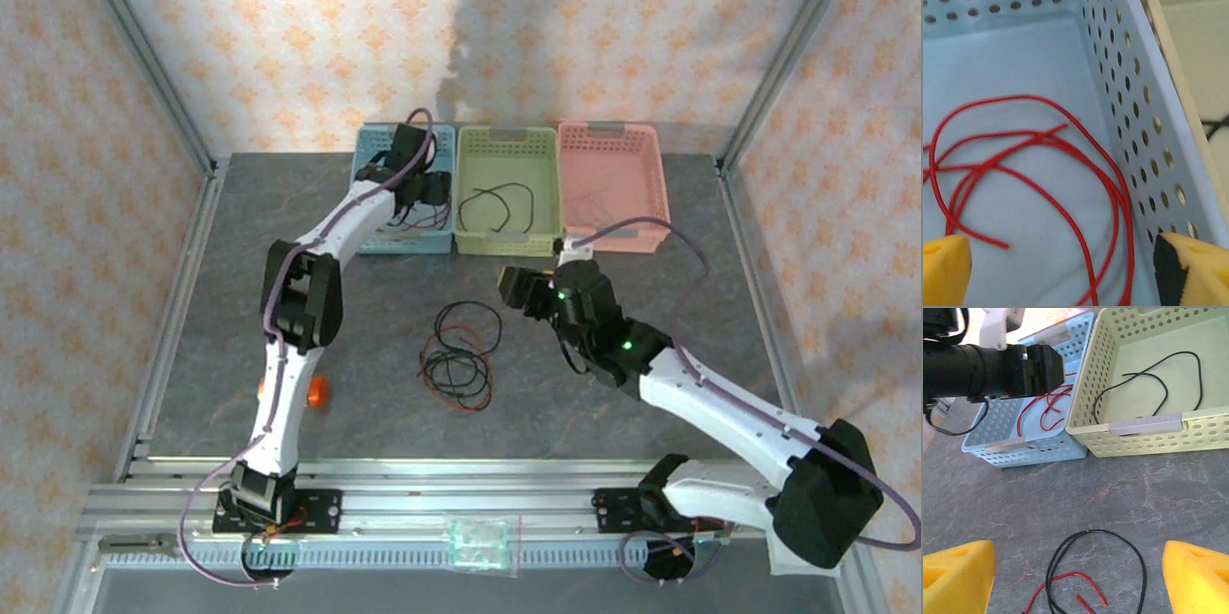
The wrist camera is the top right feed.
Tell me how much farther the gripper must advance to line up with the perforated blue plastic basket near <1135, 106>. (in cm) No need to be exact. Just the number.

7

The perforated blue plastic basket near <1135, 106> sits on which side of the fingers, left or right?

right

